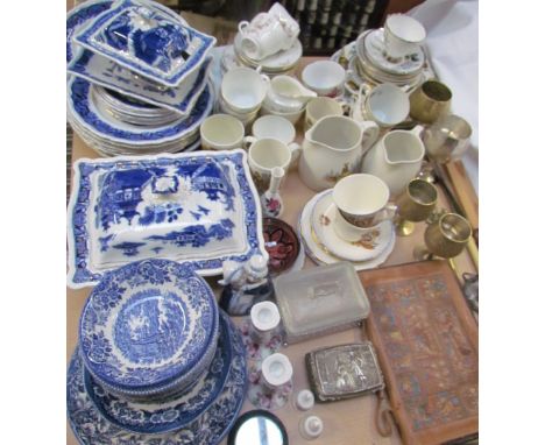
Distance of the surface at [302, 252] from the lens?
A) 47.2 centimeters B) 102.4 centimeters C) 10.0 centimeters D) 21.8 centimeters
B
distance camera the cream jug at pixel [334, 149]
A) 102.9 centimeters B) 160.0 centimeters C) 42.6 centimeters D) 66.2 centimeters
A
How far is the surface at [212, 202] from me, looking through this camera?
A) 67.7 centimeters B) 47.5 centimeters C) 96.3 centimeters D) 33.4 centimeters
C
How far into the scene is the white saucer at pixel [324, 252], counting from the camera?
A) 204.9 centimeters B) 102.4 centimeters C) 410.0 centimeters
B
Estimate the real-world distance between the embossed metal box lid at pixel [320, 301] and the surface at [338, 163].
A) 21.3 centimeters B) 13.9 centimeters
A
Is the surface at [291, 261] in excess of 40 centimeters from the lens?
A) No B) Yes
B
Estimate the camera's range to the white teacup at pixel [360, 205].
A) 51.1 centimeters B) 105.4 centimeters
B
Range to the blue and white rectangular platter at pixel [163, 212]?
A) 94.1 centimeters B) 50.3 centimeters
A
